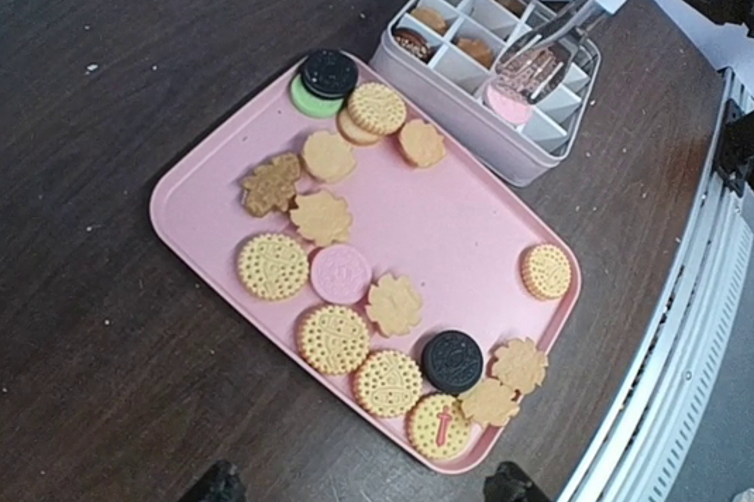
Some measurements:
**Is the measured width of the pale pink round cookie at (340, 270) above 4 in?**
no

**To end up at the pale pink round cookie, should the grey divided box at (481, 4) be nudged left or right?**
left

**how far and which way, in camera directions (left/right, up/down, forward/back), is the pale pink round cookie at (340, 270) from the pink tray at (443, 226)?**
3.1 in to the left; 1.3 in down; 1.5 in back

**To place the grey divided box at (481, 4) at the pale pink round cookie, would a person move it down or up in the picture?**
down

